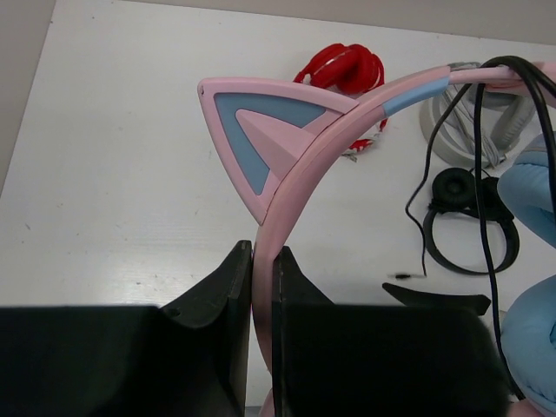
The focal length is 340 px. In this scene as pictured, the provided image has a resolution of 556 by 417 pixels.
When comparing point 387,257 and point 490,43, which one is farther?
point 490,43

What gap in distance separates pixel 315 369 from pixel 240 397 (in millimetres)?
63

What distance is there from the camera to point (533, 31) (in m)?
0.71

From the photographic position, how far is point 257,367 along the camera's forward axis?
5.6 cm

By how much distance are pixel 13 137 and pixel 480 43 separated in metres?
0.90

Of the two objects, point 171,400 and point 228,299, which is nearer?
point 171,400

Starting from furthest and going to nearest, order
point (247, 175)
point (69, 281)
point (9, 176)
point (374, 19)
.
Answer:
point (374, 19) > point (9, 176) > point (69, 281) > point (247, 175)

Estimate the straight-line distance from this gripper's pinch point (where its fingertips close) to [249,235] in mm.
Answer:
381

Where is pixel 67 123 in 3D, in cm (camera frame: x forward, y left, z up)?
(54.9, 34.2, 14.3)

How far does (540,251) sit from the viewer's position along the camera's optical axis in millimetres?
580

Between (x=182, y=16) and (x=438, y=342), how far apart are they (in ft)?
2.47

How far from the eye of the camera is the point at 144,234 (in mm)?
509

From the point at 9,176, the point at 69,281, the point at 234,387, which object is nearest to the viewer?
the point at 234,387

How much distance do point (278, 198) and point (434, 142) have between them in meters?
0.57

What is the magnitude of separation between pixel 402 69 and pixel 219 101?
67.1cm

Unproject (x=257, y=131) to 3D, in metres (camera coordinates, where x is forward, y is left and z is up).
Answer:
(0.112, 0.007, 0.026)

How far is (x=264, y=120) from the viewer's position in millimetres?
111

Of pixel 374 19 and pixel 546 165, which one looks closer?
pixel 546 165

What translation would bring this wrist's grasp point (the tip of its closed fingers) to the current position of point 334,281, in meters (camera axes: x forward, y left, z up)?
(0.371, -0.091, -0.090)

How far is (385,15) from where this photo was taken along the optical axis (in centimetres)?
67.7

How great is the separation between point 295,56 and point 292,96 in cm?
60.2

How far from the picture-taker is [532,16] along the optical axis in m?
0.68

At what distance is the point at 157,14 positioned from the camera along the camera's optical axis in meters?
0.64

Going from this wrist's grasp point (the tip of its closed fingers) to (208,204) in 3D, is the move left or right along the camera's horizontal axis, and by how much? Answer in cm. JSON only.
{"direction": "left", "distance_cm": 10.2}

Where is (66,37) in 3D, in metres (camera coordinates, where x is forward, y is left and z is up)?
(0.600, 0.376, 0.309)

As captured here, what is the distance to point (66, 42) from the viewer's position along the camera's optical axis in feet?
1.96

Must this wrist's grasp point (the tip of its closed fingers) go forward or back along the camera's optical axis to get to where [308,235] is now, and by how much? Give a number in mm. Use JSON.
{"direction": "forward", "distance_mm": 390}
